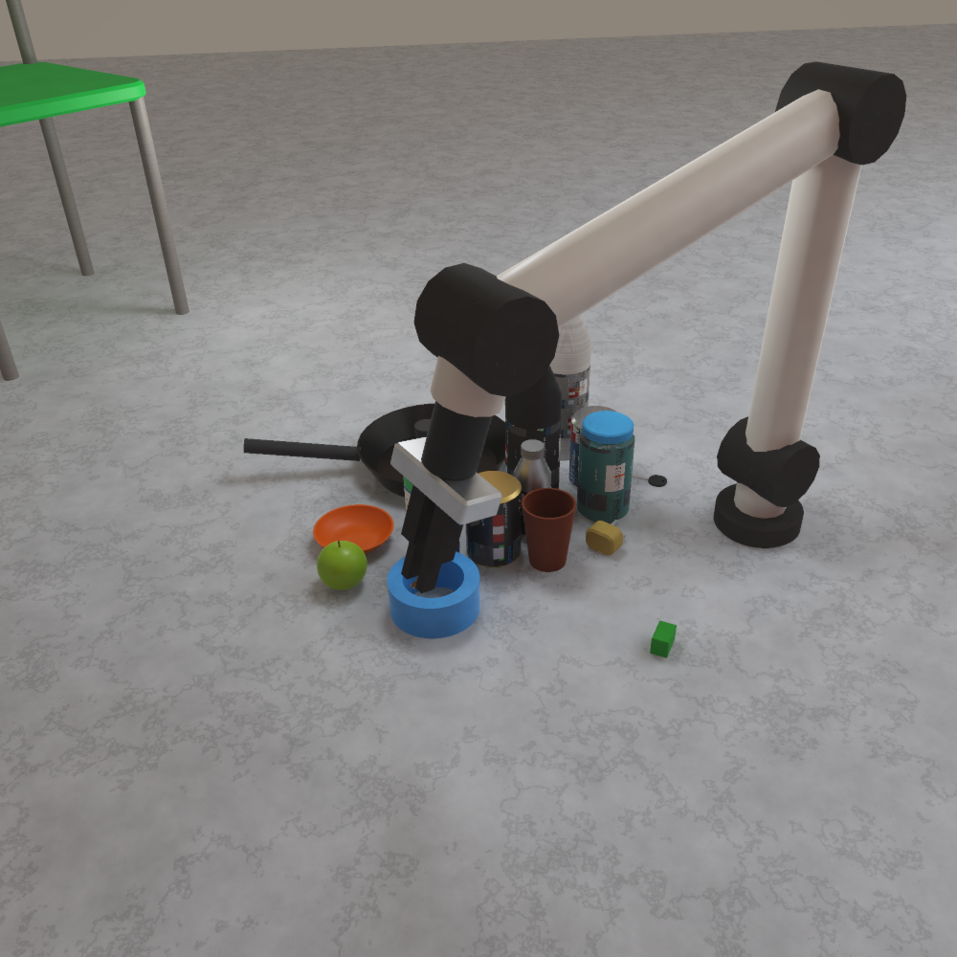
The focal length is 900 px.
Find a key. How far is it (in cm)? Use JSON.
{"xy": [654, 479], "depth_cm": 135.5}
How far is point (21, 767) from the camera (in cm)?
94.3
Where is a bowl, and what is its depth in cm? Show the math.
Pixel: (354, 526)
Edges: (317, 522), (392, 532)
Size in pixels = √((392 - 317)² + (532 - 522)²) = 76 px
Actual size ≈ 10.6 cm
Distance from the camera = focal length × actual size / size in pixels = 900 × 10.6 / 76 = 125.5 cm
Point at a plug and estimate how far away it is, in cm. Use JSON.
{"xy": [605, 537], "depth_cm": 119.5}
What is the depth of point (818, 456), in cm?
118.0
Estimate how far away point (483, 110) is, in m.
3.543
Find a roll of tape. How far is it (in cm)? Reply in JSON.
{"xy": [439, 610], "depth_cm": 106.4}
